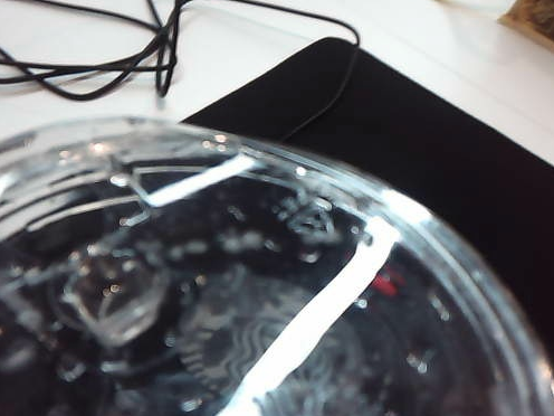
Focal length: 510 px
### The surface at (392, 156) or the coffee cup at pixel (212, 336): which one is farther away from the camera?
the surface at (392, 156)

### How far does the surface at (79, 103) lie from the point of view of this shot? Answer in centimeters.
24 cm

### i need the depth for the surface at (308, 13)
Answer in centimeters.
36 cm

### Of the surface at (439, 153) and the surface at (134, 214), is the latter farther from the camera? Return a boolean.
false

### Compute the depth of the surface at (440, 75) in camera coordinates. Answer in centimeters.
34 cm

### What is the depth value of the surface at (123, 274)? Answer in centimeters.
19 cm

